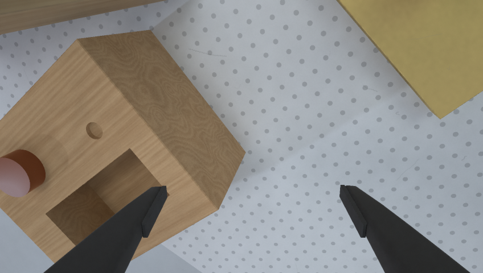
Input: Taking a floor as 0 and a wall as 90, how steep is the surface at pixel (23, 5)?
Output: 65°
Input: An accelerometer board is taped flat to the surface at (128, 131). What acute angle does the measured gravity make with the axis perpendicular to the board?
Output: 0°
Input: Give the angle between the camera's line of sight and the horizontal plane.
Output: 66°
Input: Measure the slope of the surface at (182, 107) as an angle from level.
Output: 90°
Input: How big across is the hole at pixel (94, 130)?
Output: 1 cm
